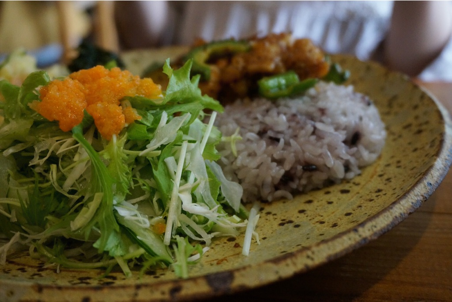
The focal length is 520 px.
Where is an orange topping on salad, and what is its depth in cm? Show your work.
Pixel: (94, 98)
Opposite edges: (30, 105), (161, 91)
Span in the image = sqrt((161 - 30)**2 + (105 - 91)**2) = 132 px
True span ~ 6.0 cm
Depth = focal length * true span / span in the image = 520 * 6.0 / 132 = 23.6 cm
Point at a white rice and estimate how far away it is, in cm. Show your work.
Pixel: (299, 142)
Opposite edges: (222, 158), (383, 124)
Span in the image = sqrt((383 - 222)**2 + (158 - 124)**2) = 165 px
True span ~ 9.2 cm
Depth = focal length * true span / span in the image = 520 * 9.2 / 165 = 29.0 cm
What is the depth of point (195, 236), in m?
0.244
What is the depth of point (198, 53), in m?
0.364
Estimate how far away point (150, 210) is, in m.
0.246
